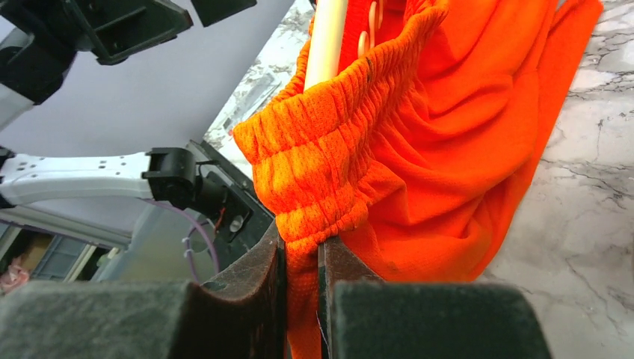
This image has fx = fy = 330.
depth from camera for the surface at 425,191 The surface at 425,191 appears at a camera distance of 0.213 m.
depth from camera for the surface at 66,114 The surface at 66,114 appears at a camera distance of 0.666 m.
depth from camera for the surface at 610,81 The surface at 610,81 appears at a camera distance of 0.303 m.
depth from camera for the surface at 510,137 The surface at 510,137 appears at a camera distance of 0.259 m.
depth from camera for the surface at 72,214 The surface at 72,214 appears at a camera distance of 0.724 m.
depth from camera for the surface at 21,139 The surface at 21,139 appears at a camera distance of 0.638 m.
